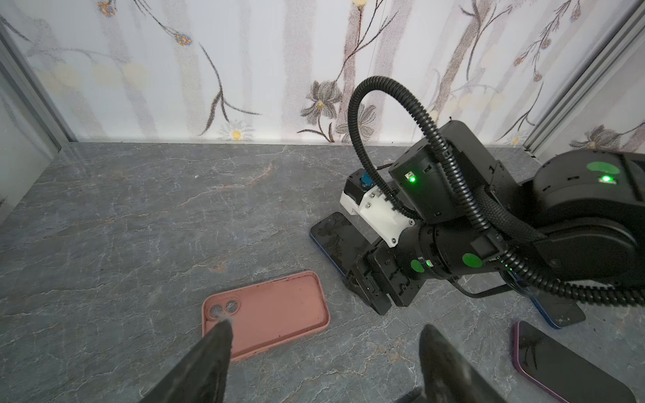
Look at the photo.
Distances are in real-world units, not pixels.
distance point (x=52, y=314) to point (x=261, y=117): 0.423 metres
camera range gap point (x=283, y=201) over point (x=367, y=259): 0.156 metres
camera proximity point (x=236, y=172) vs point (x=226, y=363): point (x=226, y=363)
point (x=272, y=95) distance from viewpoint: 0.505 metres
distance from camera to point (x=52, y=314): 0.277 metres
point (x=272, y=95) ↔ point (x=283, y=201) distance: 0.224 metres
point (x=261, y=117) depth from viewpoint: 0.532 metres
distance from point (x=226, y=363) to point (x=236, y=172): 0.404 metres
